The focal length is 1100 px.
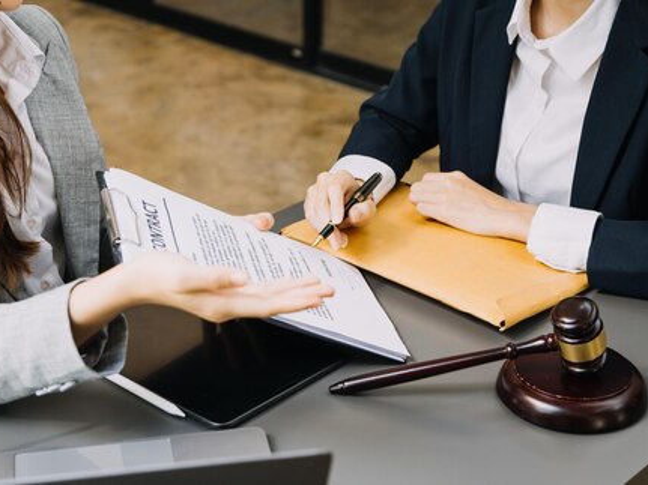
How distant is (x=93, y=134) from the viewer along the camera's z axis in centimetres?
162

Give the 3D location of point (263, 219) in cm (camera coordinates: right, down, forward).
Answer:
(-8, -3, 148)

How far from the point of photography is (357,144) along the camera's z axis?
176 centimetres

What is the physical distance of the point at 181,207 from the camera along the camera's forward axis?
1380 millimetres

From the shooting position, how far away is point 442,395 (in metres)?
1.23

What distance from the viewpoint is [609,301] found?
1427 mm

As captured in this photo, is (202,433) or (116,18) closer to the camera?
(202,433)

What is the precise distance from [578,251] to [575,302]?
26 centimetres

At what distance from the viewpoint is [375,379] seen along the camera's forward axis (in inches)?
48.0

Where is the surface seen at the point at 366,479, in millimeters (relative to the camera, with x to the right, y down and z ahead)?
(42, 237, 1097)

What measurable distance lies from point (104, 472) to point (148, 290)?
36 centimetres

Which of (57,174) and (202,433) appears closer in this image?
(202,433)

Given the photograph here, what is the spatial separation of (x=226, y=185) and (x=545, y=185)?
211cm

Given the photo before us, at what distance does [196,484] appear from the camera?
31.7 inches

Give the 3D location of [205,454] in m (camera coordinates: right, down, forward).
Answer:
(-0.12, 0.22, 1.11)

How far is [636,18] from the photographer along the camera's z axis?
1543 mm

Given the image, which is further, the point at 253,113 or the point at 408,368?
the point at 253,113

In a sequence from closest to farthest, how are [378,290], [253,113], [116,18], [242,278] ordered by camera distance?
[242,278], [378,290], [253,113], [116,18]

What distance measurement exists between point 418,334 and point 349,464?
28 centimetres

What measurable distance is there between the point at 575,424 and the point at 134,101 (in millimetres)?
3430

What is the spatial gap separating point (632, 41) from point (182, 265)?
78cm

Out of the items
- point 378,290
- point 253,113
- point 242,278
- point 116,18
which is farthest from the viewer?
point 116,18

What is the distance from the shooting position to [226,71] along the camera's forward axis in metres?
4.62
